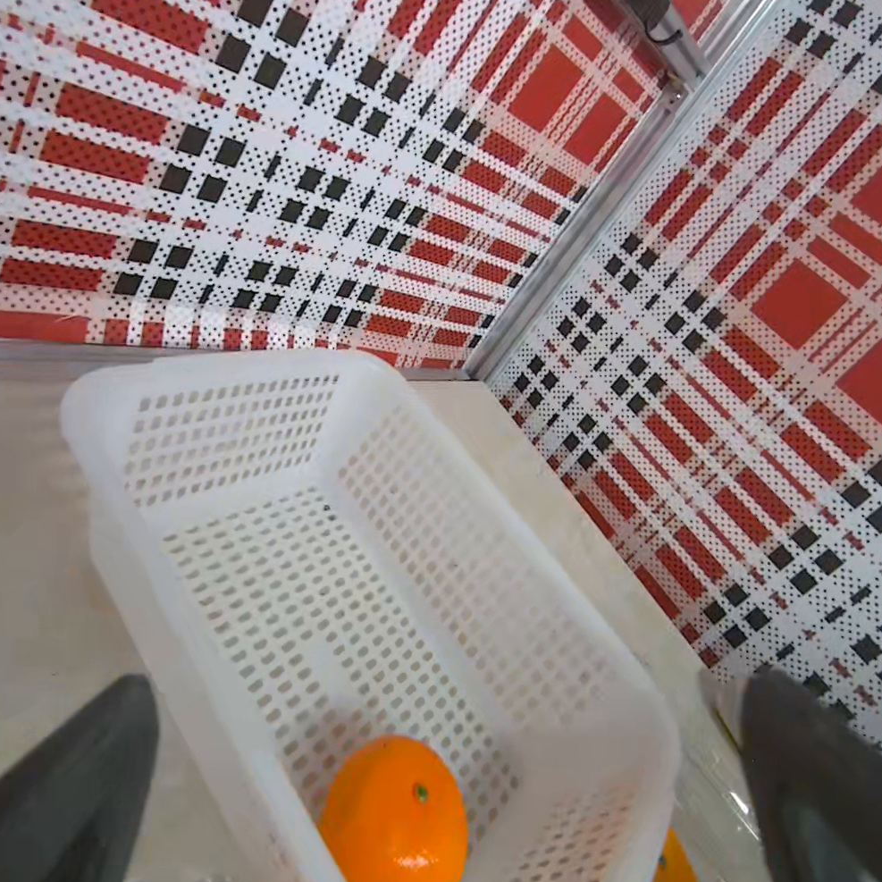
Tell me whether the white basket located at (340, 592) sits left of the fingers. True or false? true
to reach the orange located at (393, 824) do the jaws go right? True or false? false
From where this photo was taken, how far away is the white basket? (Unit: inches) Reply in plain English. Along the camera's viewing axis, the white basket is 17.5 inches out.
Quick one: depth of the orange located at (393, 824)? (Unit: inches) Reply in plain English. In this image, the depth of the orange located at (393, 824) is roughly 11.3 inches.
